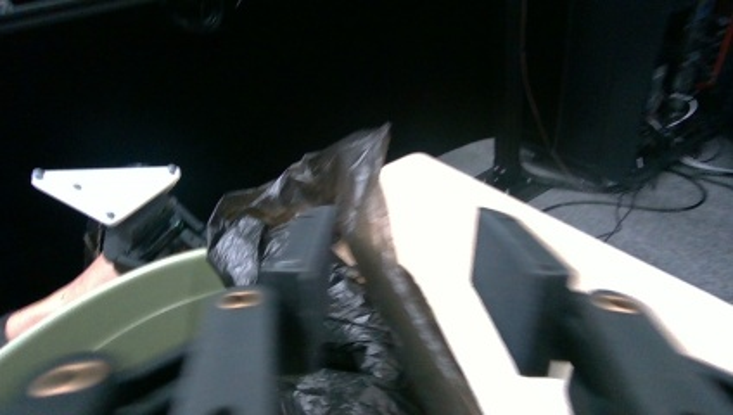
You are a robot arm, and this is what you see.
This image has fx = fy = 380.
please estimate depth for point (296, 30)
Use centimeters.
110.8 cm
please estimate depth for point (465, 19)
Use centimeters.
137.0 cm
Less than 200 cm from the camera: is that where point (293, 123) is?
yes
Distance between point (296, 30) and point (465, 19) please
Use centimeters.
64.9 cm
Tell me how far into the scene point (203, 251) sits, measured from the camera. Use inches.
9.4 in
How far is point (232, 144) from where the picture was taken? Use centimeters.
117.0 cm
